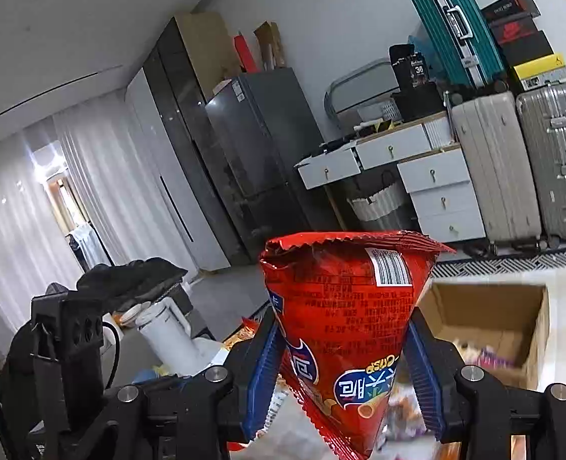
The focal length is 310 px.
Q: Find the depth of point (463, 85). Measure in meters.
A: 1.390 m
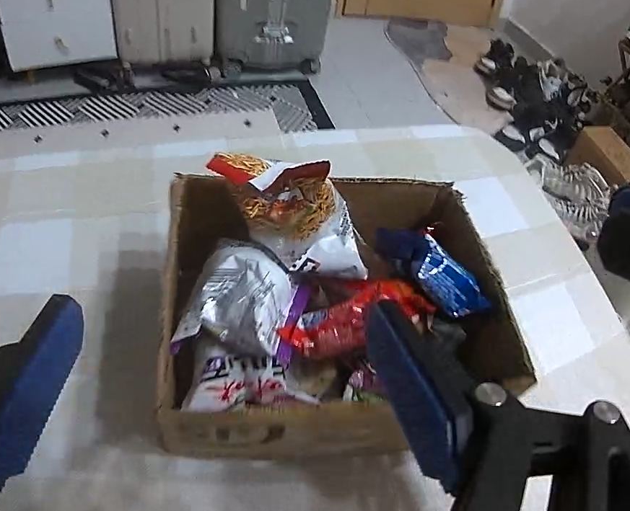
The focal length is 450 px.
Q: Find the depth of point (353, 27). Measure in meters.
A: 2.129 m
